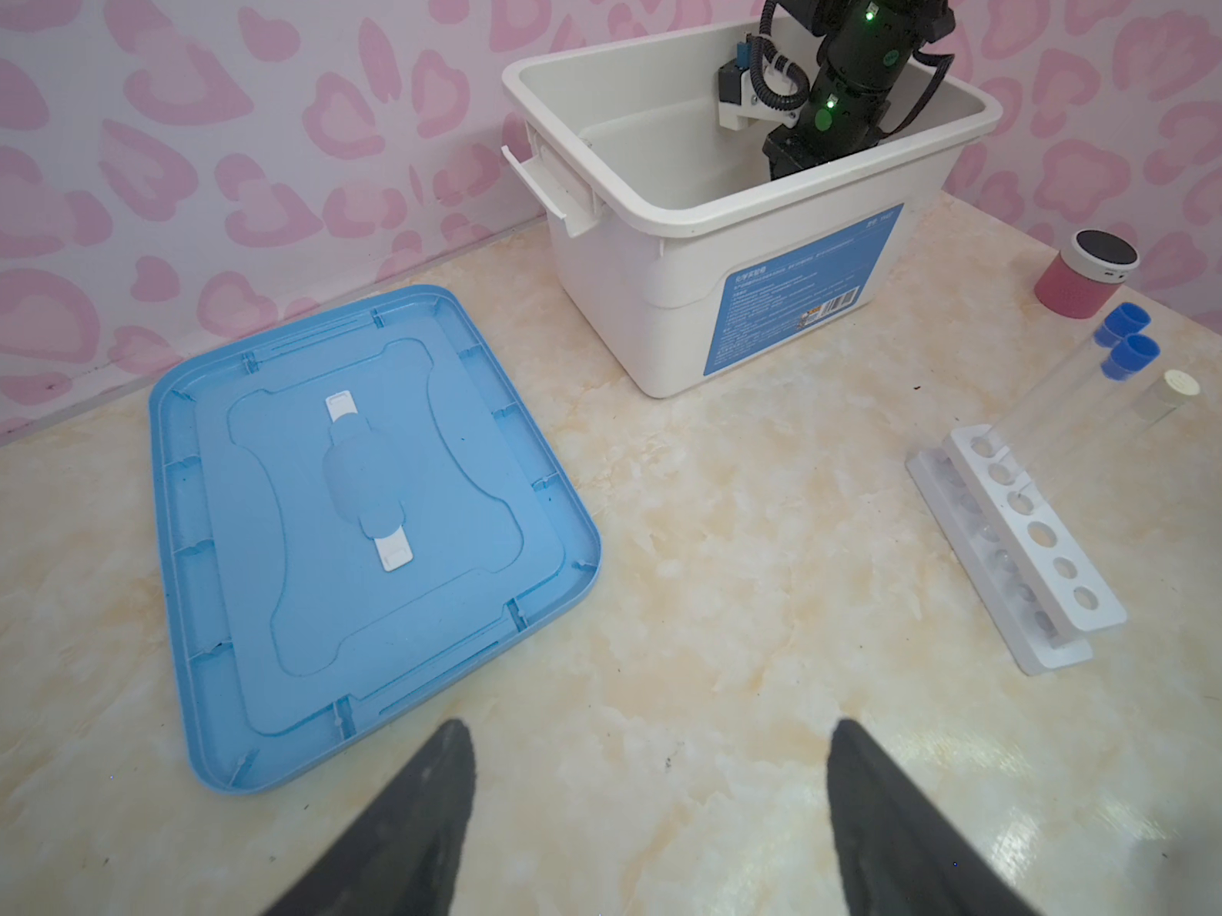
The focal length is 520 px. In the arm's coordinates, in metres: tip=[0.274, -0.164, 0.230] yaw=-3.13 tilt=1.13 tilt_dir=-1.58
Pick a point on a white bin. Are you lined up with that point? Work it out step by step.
White bin: pixel (713, 259)
Where the gripper would land, going straight down: (623, 837)
Error right in the image ≈ 0.053 m
Error up in the image ≈ 0.274 m
Image right, in the arm's axes = (cos(yaw), sin(yaw)) = (cos(-3.13), sin(-3.13)) = (-1.000, -0.012)
Image up, in the arm's axes = (-sin(yaw), cos(yaw)) = (0.012, -1.000)
Move = error right × image right + error up × image up = 0.053 × (-1.000, -0.012) + 0.274 × (0.012, -1.000) = (-0.050, -0.275) m
Target = tip + move = (0.274, -0.164) + (-0.050, -0.275) = (0.224, -0.439) m
Length of the move = √((-0.050)² + (-0.275)²) = 0.280 m
Lined up (within 0.02 m)? 0.280 ≥ 0.02, so no
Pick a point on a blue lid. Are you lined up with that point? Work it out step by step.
Blue lid: pixel (379, 533)
Where the gripper would land, going straight down: (623, 837)
Error right in the image ≈ -0.169 m
Error up in the image ≈ 0.163 m
Image right, in the arm's axes = (cos(yaw), sin(yaw)) = (cos(-3.13), sin(-3.13)) = (-1.000, -0.012)
Image up, in the arm's axes = (-sin(yaw), cos(yaw)) = (0.012, -1.000)
Move = error right × image right + error up × image up = -0.169 × (-1.000, -0.012) + 0.163 × (0.012, -1.000) = (0.171, -0.161) m
Target = tip + move = (0.274, -0.164) + (0.171, -0.161) = (0.445, -0.325) m
Length of the move = √(0.171² + (-0.161)²) = 0.235 m
Lined up (within 0.02 m)? 0.235 ≥ 0.02, so no
